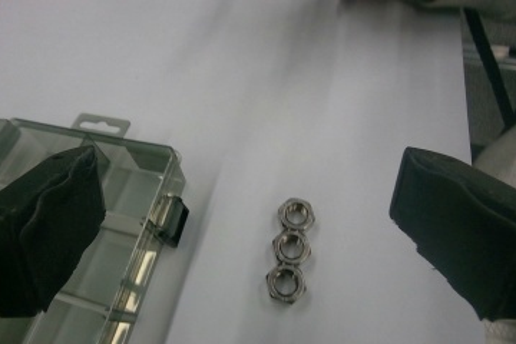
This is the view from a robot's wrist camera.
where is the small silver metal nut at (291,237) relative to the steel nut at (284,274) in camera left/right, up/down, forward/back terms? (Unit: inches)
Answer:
right: 0.2 in, up: 0.8 in and forward: 0.3 in
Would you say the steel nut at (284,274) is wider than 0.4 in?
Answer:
yes
